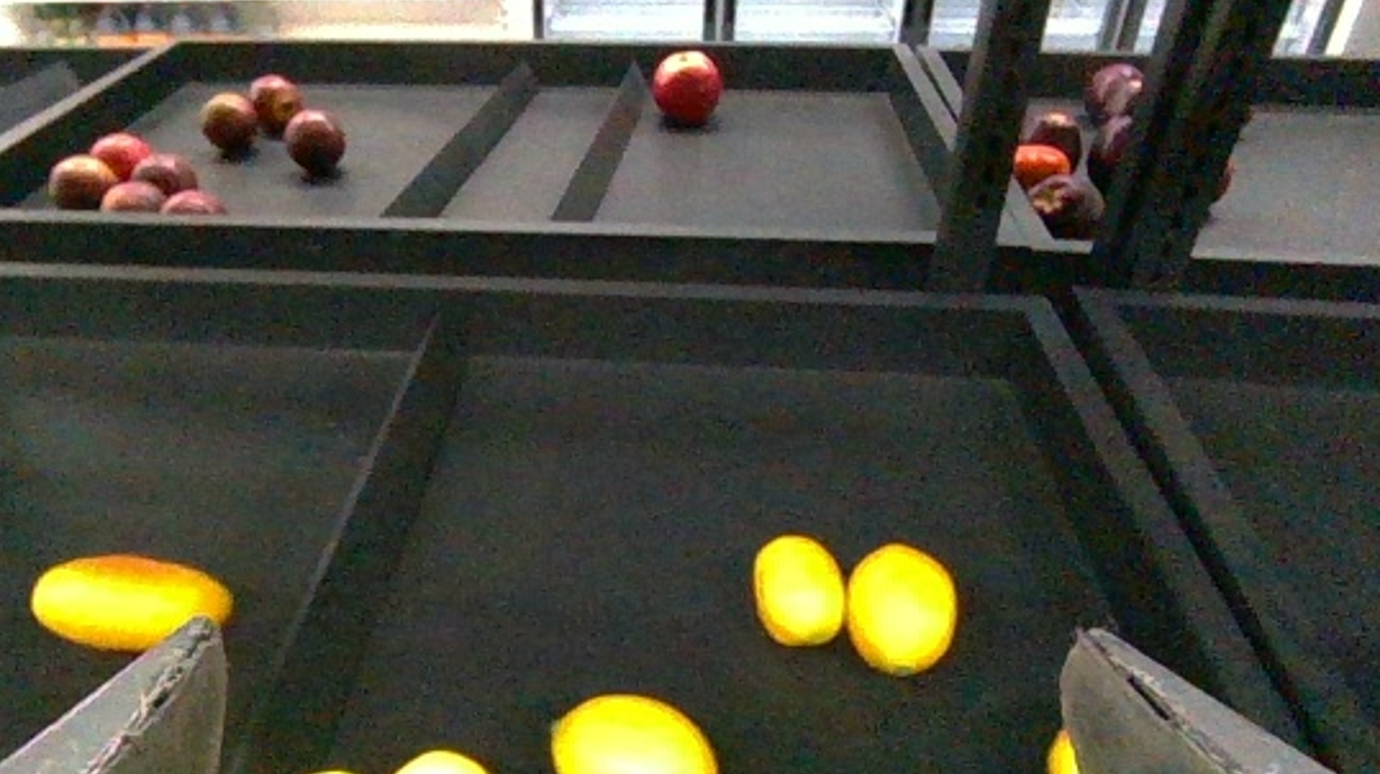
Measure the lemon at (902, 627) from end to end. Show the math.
True span ≈ 8.6 cm
Opposite edges: (902, 544), (902, 675)
Apparent span = 675 - 544 = 131 px
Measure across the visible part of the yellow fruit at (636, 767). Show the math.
True span ≈ 8.8 cm
Opposite edges: (555, 767), (716, 767)
Apparent span = 716 - 555 = 161 px
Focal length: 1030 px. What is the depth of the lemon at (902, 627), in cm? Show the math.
Distance = focal length · true span / apparent span = 1030 · 8.6 / 131 = 67.6 cm
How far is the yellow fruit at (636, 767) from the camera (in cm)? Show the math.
Distance = focal length · true span / apparent span = 1030 · 8.8 / 161 = 56.3 cm
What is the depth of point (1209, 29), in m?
0.797
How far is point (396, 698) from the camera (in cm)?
64.4
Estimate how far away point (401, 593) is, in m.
0.723
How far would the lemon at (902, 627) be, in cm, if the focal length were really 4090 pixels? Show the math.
Distance = focal length · true span / apparent span = 4090 · 8.6 / 131 = 268.5 cm
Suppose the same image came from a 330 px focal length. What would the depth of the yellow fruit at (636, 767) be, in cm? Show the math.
Distance = focal length · true span / apparent span = 330 · 8.8 / 161 = 18.0 cm
